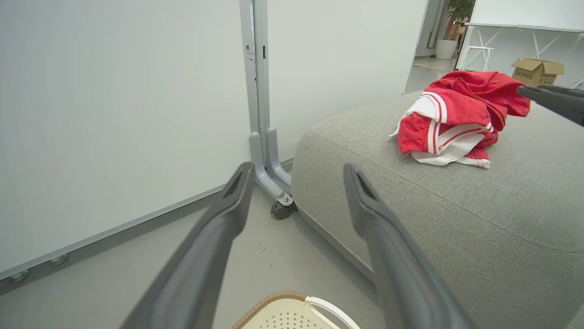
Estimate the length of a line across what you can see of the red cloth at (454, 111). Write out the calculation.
True span ≈ 15.7 cm
Edges: (424, 90), (495, 142)
Span in pixels = √((495 - 424)² + (142 - 90)²) = 88 px
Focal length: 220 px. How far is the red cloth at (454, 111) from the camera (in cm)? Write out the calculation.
Depth = focal length × true span / span in pixels = 220 × 15.7 / 88 = 39.2 cm
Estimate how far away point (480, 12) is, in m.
3.079
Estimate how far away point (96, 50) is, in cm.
43.0
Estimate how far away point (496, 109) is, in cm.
37.0
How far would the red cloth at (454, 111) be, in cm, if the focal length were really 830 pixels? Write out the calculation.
Depth = focal length × true span / span in pixels = 830 × 15.7 / 88 = 148.1 cm
